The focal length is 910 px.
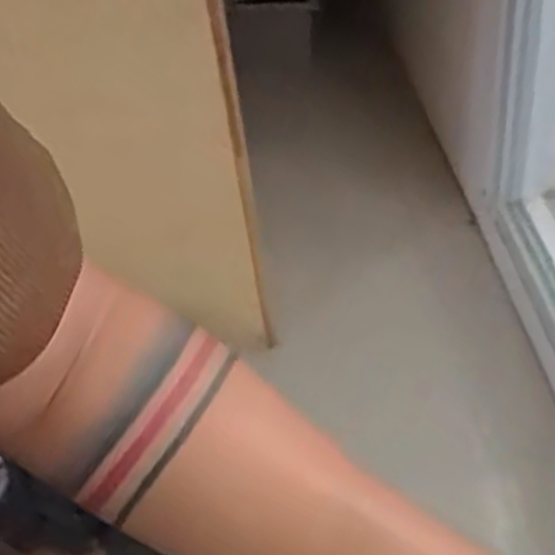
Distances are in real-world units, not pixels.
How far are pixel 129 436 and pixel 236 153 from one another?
1120 mm

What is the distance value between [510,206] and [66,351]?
1.657 meters

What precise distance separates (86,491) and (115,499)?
1.5cm

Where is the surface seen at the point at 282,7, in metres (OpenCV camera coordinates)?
(0.014, -0.764, 2.508)

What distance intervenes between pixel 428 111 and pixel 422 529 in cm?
189.6

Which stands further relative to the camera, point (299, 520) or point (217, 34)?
point (217, 34)

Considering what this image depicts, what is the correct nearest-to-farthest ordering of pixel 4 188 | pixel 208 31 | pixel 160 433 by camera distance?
pixel 4 188, pixel 160 433, pixel 208 31

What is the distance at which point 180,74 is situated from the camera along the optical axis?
1.379 meters

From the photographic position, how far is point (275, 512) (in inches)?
16.73

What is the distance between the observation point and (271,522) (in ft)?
1.398

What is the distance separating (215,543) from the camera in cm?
43.5

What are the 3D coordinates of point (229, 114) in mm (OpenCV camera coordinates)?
(-77, -258, 1415)

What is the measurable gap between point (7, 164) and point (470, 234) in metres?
1.800

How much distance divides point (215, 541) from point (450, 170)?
1.833 metres

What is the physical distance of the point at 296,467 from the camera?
43.1cm

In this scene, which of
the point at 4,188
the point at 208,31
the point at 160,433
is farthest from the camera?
the point at 208,31

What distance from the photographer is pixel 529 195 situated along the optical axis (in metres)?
2.037

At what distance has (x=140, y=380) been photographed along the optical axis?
1.405ft

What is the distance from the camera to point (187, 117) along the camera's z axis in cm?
142.0

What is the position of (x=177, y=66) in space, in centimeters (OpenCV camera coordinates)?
(-15.5, -32.6, 137.6)

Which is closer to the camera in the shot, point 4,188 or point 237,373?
point 4,188

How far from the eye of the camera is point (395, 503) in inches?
17.00
